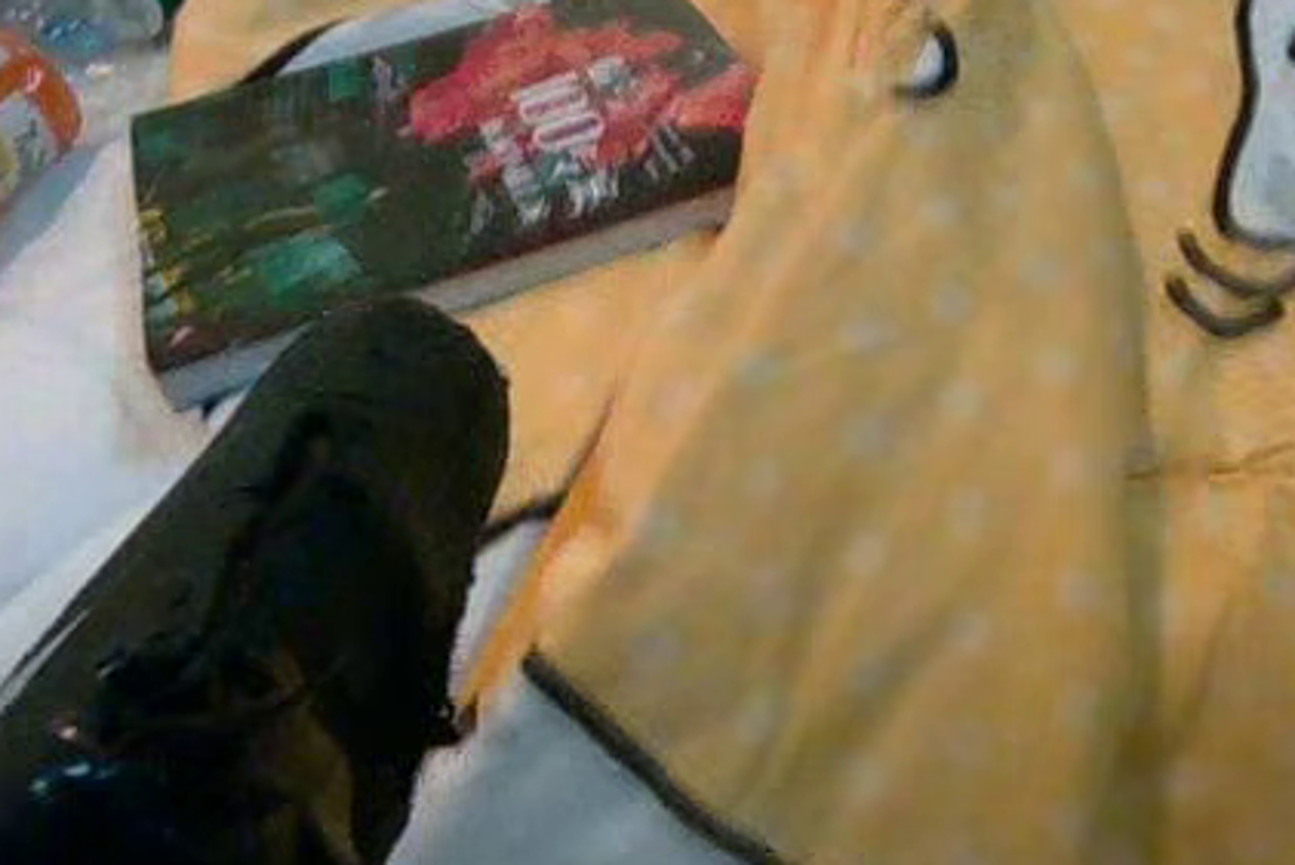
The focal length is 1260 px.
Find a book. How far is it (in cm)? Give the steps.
Location: (429, 152)
Edges: (143, 268), (742, 68)
Apparent size = sqrt((742 - 143)^2 + (268 - 68)^2) = 632 px
Physical size ≈ 19.4 cm
Distance = focal length * physical size / apparent size = 1260 * 19.4 / 632 = 38.7 cm
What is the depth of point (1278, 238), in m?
0.368
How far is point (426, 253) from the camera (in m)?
0.369
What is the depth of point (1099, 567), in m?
0.299
